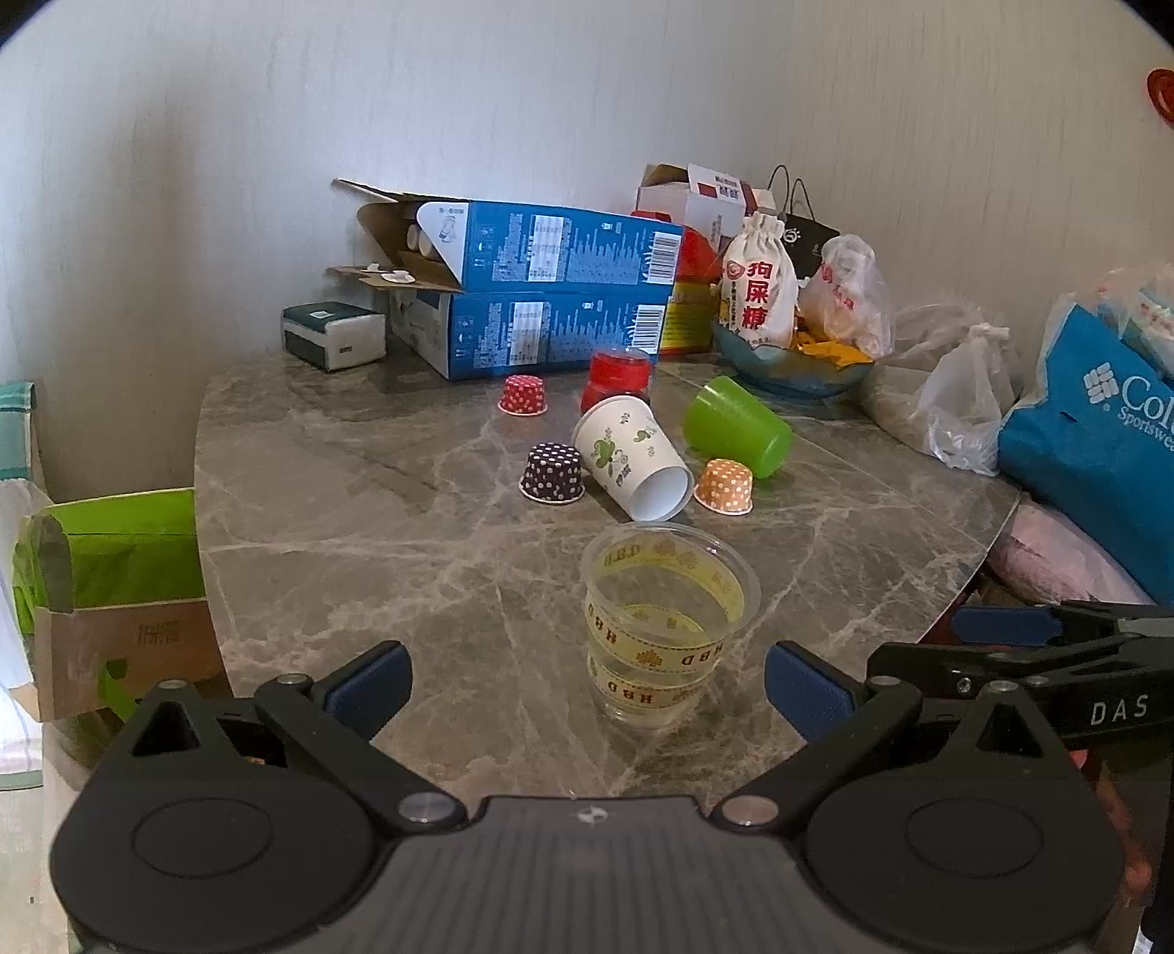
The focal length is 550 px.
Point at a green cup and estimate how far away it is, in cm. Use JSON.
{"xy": [727, 422], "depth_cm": 46.4}
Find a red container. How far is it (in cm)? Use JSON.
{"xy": [617, 369], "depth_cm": 50.0}
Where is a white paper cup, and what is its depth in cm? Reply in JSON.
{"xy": [621, 442], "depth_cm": 38.1}
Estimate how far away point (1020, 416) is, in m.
0.564
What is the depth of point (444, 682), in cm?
25.2
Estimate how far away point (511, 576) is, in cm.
32.7
